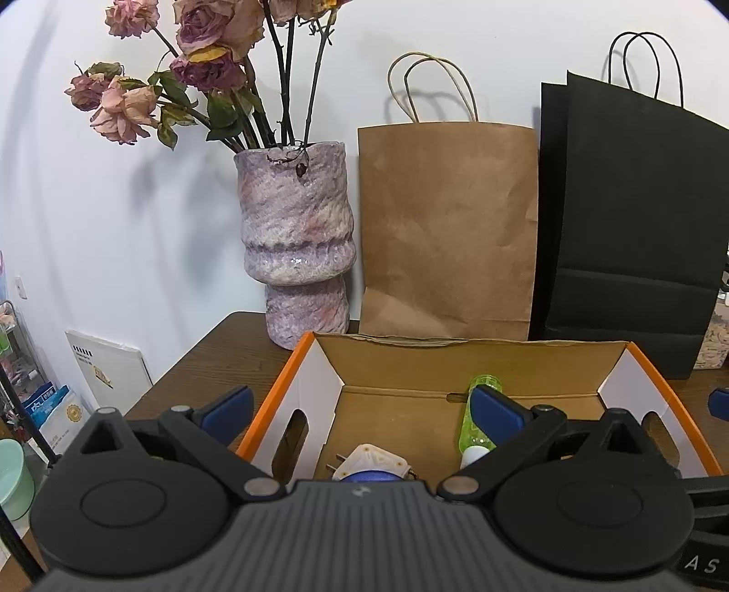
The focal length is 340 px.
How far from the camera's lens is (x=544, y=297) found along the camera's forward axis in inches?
12.92

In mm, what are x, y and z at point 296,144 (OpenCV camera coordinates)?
(-64, -155, 302)

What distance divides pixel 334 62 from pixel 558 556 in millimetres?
472

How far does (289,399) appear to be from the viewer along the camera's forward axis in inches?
9.57

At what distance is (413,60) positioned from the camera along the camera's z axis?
32.9cm

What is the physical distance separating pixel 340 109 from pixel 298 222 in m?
0.175

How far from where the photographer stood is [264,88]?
37.9 centimetres

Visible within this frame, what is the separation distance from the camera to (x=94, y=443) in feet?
0.217

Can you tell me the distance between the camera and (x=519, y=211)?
1.060 feet

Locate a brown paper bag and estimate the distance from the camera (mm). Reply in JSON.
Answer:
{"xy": [449, 228], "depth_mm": 349}

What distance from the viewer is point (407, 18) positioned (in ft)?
1.002

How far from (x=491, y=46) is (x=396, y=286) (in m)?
0.327

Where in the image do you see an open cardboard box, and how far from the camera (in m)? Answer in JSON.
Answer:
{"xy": [295, 361], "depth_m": 0.267}

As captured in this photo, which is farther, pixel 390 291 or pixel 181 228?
pixel 181 228

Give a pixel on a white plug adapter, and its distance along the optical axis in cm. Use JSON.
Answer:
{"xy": [369, 461], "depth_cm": 21.9}

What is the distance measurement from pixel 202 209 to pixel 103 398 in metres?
0.838

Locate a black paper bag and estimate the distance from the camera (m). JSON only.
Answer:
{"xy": [634, 228], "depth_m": 0.257}

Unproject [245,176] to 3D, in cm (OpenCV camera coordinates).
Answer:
(-12.0, -13.1, 31.8)

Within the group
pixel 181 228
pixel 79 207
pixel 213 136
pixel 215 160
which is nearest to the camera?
pixel 213 136

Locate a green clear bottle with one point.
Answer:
(470,430)

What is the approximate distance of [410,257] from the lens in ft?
1.243

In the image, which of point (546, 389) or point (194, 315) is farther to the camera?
point (194, 315)
